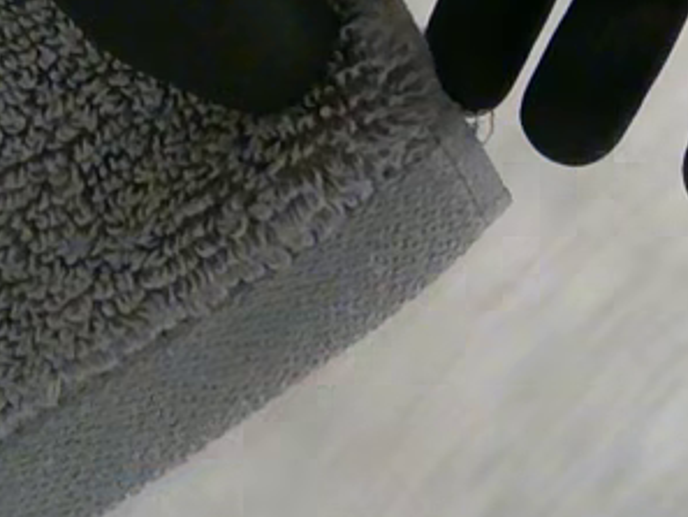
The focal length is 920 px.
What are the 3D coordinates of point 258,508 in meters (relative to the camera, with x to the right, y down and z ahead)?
(-0.043, 0.131, 0.499)

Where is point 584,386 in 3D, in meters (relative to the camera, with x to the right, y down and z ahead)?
(0.148, 0.078, 0.553)

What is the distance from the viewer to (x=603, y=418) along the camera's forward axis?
55.5cm

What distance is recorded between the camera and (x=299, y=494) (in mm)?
505

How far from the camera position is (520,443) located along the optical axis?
0.54 m

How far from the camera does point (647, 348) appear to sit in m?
0.56

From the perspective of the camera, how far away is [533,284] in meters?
0.55

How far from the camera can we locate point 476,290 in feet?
1.76

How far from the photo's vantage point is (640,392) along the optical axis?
562 millimetres

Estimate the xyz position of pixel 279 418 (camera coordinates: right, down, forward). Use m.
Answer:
(-0.033, 0.085, 0.504)

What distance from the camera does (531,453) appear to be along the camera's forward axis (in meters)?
0.54

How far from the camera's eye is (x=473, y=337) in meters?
0.54
